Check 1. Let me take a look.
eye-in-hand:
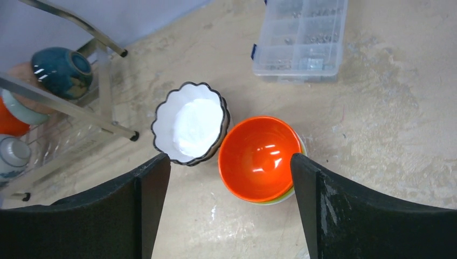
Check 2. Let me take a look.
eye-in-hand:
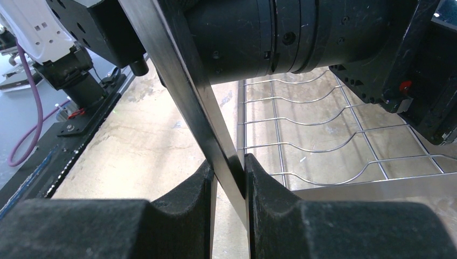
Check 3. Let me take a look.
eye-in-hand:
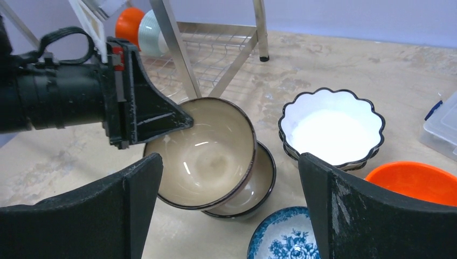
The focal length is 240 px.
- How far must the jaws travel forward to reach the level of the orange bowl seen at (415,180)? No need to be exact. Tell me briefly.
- 0.04 meters along the approach axis.
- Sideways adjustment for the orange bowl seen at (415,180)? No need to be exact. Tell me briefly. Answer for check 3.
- Roughly 0.21 meters to the right for the orange bowl seen at (415,180).
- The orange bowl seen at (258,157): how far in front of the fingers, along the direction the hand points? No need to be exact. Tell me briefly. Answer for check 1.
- Looks like 0.10 meters.
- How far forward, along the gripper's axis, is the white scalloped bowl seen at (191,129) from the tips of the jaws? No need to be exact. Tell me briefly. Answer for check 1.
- 0.19 meters ahead.
